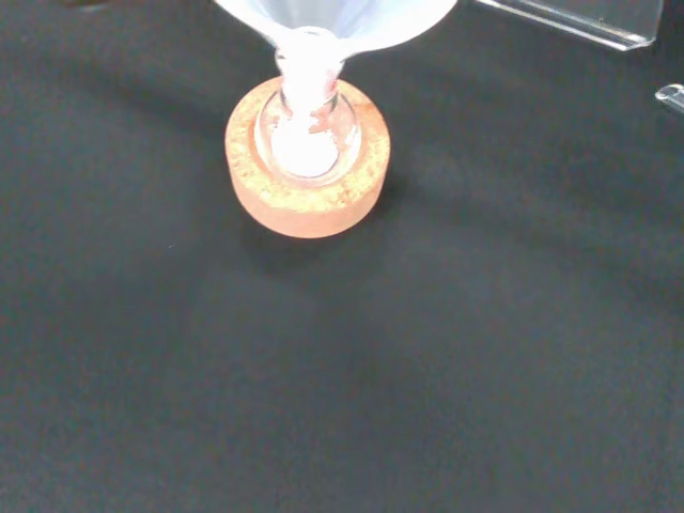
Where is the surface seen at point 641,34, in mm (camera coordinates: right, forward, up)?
(175, 389, 132)

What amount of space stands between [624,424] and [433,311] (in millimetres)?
100

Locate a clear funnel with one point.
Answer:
(333, 16)

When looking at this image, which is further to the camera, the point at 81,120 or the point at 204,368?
the point at 81,120

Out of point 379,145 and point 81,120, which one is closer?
point 379,145

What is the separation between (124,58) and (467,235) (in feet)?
0.673

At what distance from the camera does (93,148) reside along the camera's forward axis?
0.331m

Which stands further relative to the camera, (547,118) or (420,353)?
(547,118)

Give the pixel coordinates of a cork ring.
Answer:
[308,204]

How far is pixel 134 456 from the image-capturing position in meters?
0.279

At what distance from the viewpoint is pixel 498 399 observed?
0.301 m

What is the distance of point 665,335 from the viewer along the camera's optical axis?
320 mm

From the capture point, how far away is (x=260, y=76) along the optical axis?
355 mm

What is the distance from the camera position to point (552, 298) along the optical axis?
32.2 cm

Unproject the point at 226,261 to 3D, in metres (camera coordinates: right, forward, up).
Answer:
(-0.057, 0.315, -0.002)

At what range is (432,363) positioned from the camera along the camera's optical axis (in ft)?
1.000

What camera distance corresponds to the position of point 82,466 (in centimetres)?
27.5

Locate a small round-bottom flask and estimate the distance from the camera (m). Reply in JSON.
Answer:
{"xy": [308, 130], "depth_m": 0.295}

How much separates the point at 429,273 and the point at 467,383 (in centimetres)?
5.6

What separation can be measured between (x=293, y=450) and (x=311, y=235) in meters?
0.101
